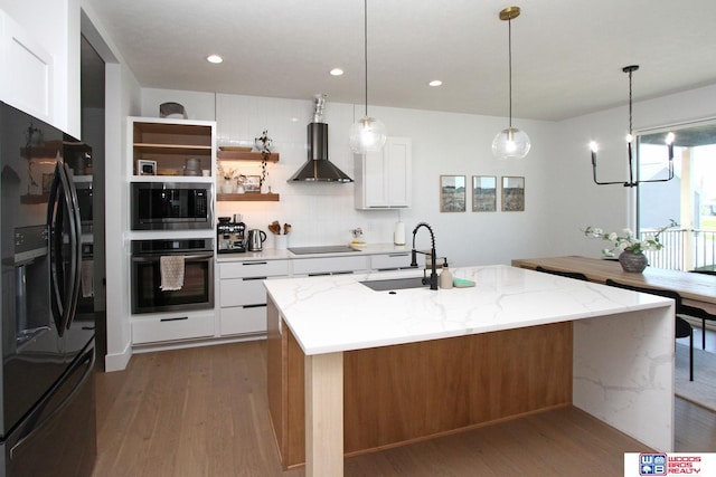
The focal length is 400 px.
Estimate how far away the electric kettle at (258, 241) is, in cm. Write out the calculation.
Edges: (256, 228), (256, 252)
Physical size ≈ 25.8 cm
Size in pixels = 252 - 228 = 24 px
Distance = focal length × physical size / size in pixels = 400 × 25.8 / 24 = 430.0 cm
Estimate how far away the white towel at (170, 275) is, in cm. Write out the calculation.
Edges: (172, 255), (172, 291)
Physical size ≈ 33.4 cm
Size in pixels = 291 - 255 = 36 px
Distance = focal length × physical size / size in pixels = 400 × 33.4 / 36 = 371.1 cm
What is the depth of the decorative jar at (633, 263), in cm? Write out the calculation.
Edges: (618, 261), (648, 261)
Physical size ≈ 24.9 cm
Size in pixels = 648 - 618 = 30 px
Distance = focal length × physical size / size in pixels = 400 × 24.9 / 30 = 332.0 cm
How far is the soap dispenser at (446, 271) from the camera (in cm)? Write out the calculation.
Edges: (446, 257), (446, 288)
Physical size ≈ 18.4 cm
Size in pixels = 288 - 257 = 31 px
Distance = focal length × physical size / size in pixels = 400 × 18.4 / 31 = 237.4 cm
